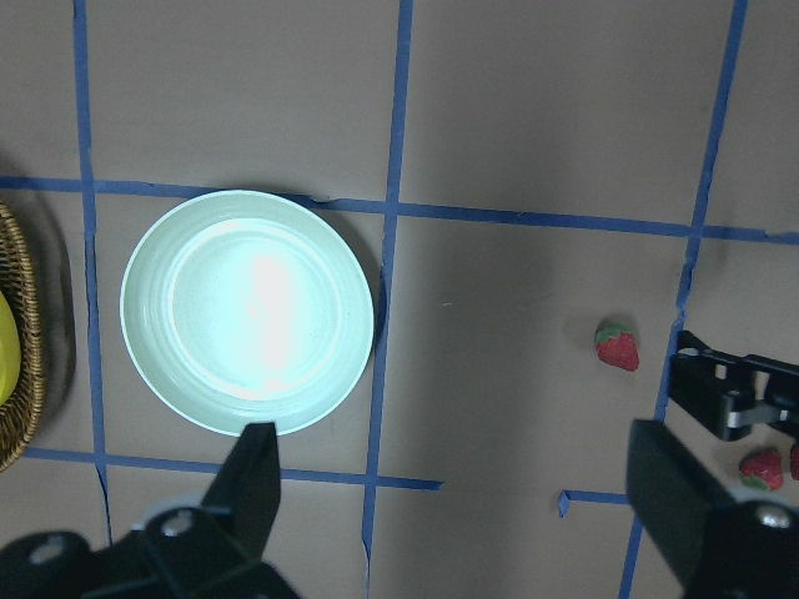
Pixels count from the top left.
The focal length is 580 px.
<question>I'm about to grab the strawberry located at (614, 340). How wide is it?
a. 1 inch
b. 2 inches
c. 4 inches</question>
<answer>a</answer>
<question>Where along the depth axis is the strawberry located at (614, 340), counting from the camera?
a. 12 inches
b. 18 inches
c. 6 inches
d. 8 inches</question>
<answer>b</answer>
